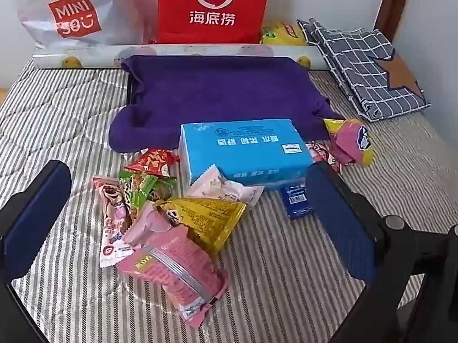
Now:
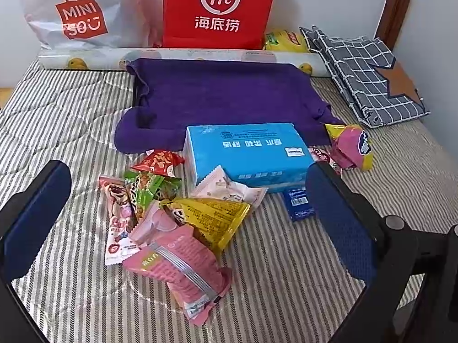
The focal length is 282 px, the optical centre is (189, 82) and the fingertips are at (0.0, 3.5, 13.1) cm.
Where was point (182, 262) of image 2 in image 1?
[176, 264]
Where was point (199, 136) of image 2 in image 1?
[193, 134]
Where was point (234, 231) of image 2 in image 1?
[230, 231]
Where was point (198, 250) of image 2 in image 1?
[192, 252]
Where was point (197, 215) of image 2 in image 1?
[191, 215]
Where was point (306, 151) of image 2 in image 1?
[304, 148]
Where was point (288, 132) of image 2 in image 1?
[285, 128]
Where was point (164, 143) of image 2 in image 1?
[160, 141]
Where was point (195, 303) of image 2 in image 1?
[190, 305]
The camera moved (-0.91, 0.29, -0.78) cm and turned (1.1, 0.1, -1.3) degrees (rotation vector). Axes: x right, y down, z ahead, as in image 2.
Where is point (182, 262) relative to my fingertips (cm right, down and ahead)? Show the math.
Same point in image 1: (176, 264)
Lens distortion: too large to triangulate
Estimated depth ≈ 20.8 cm
Right of the camera ≈ -0.6 cm
Down from the camera ≈ 15.7 cm
Offset = (right, down, depth) − fingertips = (-0.6, 15.7, 20.8) − (0.0, 3.5, 13.1) = (-0.6, 12.2, 7.7) cm
Is that point where the fingertips would close? no
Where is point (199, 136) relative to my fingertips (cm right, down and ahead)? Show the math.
Same point in image 1: (193, 134)
Lens distortion: small
Without the rotation = (193, 134) rotated by (-1.1, -0.1, 1.3) degrees = (191, 140)
Parallax in x = 191 − 199 = -8 px, too small to triangulate
Estimated depth ≈ 33.9 cm
Right of the camera ≈ 1.2 cm
Down from the camera ≈ 6.7 cm
Offset = (right, down, depth) − fingertips = (1.2, 6.7, 33.9) − (0.0, 3.5, 13.1) = (1.2, 3.2, 20.8) cm
Is that point where the fingertips would close? no
